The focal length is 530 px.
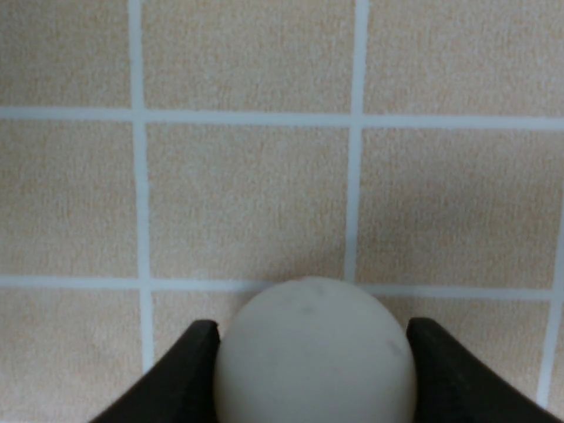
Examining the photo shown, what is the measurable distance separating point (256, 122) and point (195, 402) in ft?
0.194

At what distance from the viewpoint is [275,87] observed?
0.116 metres

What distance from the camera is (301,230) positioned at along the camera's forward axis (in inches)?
4.79

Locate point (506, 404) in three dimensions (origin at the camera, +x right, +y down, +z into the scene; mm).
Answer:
(34, 29, 79)

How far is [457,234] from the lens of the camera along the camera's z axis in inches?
4.75

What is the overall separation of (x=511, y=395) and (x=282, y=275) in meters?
0.057

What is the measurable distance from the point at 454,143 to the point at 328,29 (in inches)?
1.45

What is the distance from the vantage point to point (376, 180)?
119 mm

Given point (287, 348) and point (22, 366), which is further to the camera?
point (22, 366)

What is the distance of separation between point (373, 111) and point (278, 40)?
0.025 m

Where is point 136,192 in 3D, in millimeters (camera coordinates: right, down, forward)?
(-33, -4, 121)

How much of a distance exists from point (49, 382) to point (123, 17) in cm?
8.8

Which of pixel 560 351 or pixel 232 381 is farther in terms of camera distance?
pixel 560 351

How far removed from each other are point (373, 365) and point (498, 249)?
0.160 feet

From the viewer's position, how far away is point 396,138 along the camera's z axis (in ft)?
0.384

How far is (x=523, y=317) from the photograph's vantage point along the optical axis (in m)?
0.124

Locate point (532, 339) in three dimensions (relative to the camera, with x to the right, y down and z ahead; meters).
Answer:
(0.059, 0.030, 0.125)

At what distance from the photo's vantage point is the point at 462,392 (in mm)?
82

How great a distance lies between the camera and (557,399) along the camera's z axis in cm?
12.8

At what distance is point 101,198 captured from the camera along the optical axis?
0.122m

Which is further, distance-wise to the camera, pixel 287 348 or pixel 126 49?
pixel 126 49
